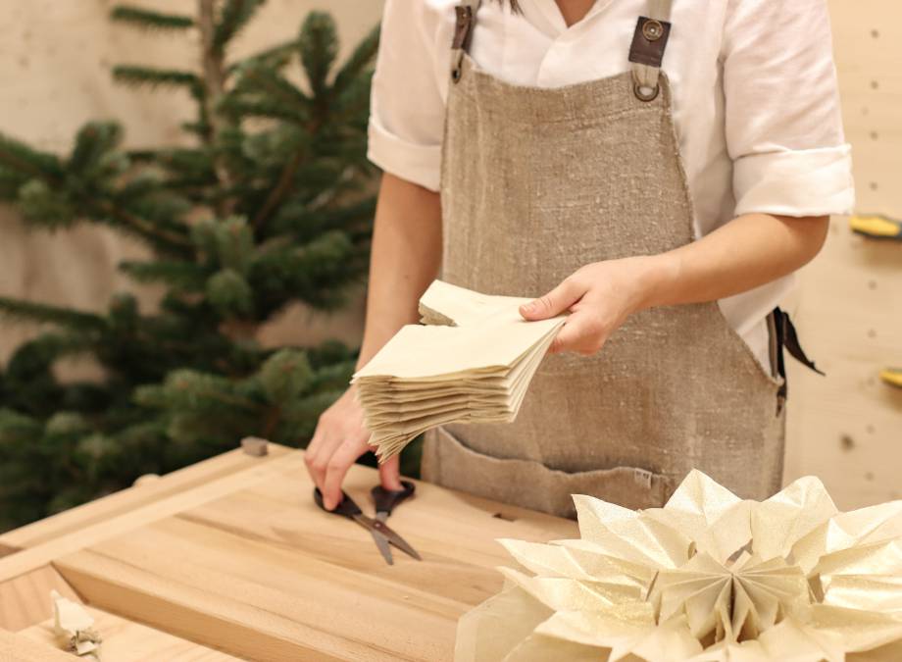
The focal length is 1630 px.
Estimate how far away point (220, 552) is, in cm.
183.1
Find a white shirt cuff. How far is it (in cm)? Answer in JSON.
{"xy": [795, 182], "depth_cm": 182.1}
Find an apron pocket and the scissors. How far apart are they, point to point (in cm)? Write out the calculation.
Apron pocket: at (536, 479), depth ≈ 200.6 cm
Scissors: at (380, 517), depth ≈ 190.6 cm
Offset in the image plane ≈ 19.1 cm
Depth offset = 200.6 - 190.6 = 10.0 cm
Total distance = √(offset in the image plane² + depth offset²) = √(19.1² + 10.0²) = 21.6 cm
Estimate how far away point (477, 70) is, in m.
1.936
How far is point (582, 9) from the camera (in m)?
1.919
